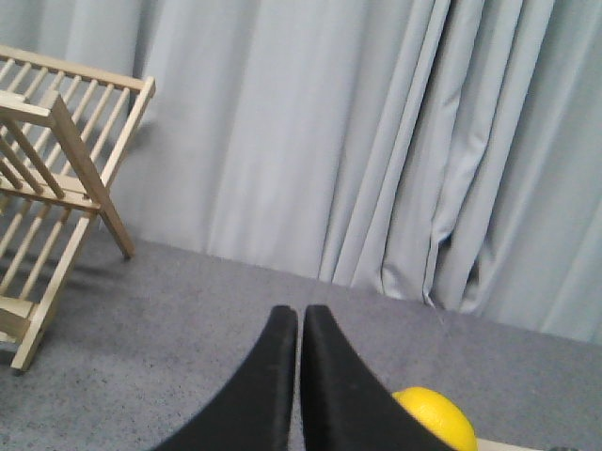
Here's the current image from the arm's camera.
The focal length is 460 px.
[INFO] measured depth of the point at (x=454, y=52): 67.0 cm
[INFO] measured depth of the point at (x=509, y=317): 84.1 cm
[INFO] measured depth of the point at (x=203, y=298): 65.6 cm
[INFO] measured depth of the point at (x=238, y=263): 78.2 cm
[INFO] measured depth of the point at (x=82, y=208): 51.6 cm
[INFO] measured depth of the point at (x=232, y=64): 70.2 cm
